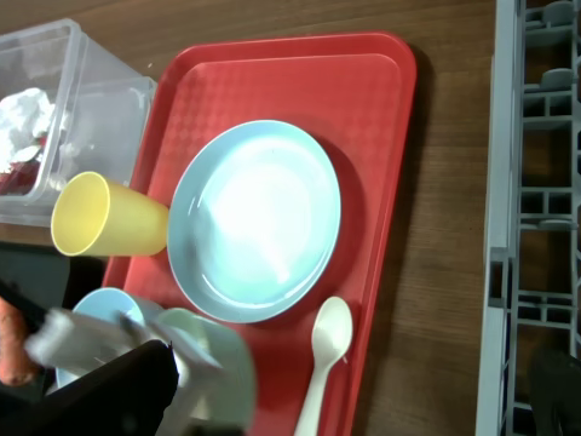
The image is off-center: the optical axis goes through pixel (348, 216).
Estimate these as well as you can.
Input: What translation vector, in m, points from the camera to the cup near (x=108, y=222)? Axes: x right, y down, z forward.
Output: (-0.205, 0.004, 0.333)
